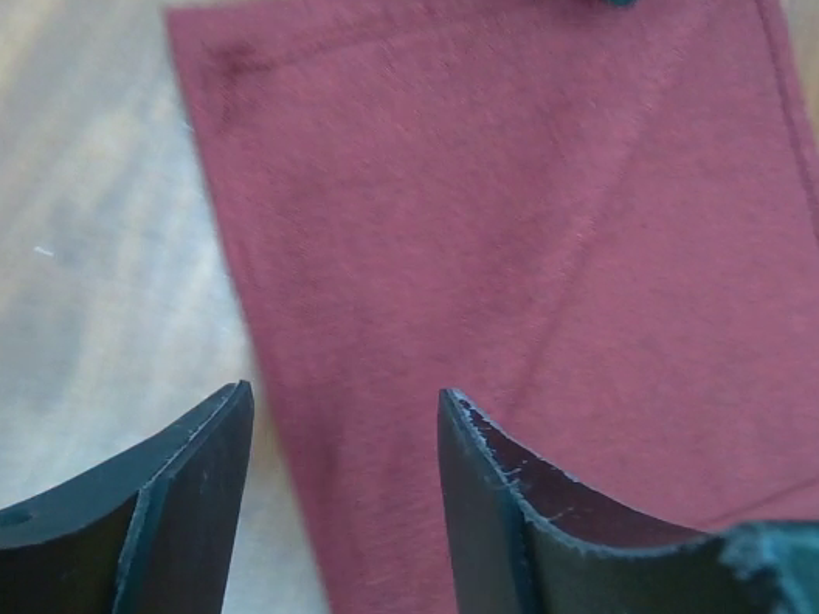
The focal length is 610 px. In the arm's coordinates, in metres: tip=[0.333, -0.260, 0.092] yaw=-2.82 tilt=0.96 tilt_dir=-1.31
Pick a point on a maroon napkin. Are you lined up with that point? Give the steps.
Maroon napkin: at (509, 188)
Where the gripper would land if it went straight down: (332, 390)
Error right in the image ≈ 0.068 m
Error up in the image ≈ 0.077 m
Image right, in the arm's axes = (cos(yaw), sin(yaw)) = (cos(-2.82), sin(-2.82)) = (-0.949, -0.316)
Image up, in the arm's axes = (-sin(yaw), cos(yaw)) = (0.316, -0.949)
Move = error right * image right + error up * image up = 0.068 * (-0.949, -0.316) + 0.077 * (0.316, -0.949) = (-0.040, -0.095) m
New position = tip + move = (0.333, -0.260) + (-0.040, -0.095) = (0.293, -0.355) m
Distance to move = sqrt((-0.040)^2 + (-0.095)^2) = 0.103 m
Lined up (within 0.02 m)? 0.103 >= 0.02, so no
